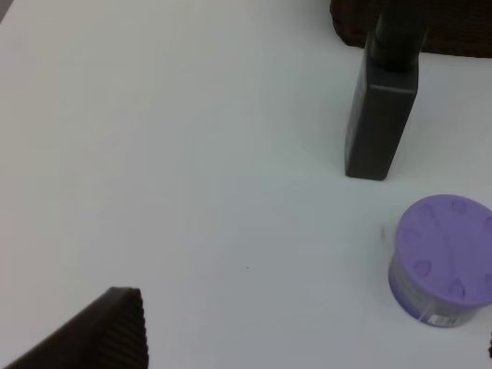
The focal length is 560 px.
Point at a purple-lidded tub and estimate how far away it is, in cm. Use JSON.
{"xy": [455, 248], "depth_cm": 35.0}
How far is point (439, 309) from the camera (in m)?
0.35
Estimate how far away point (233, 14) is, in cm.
54.9
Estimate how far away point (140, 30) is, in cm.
52.5
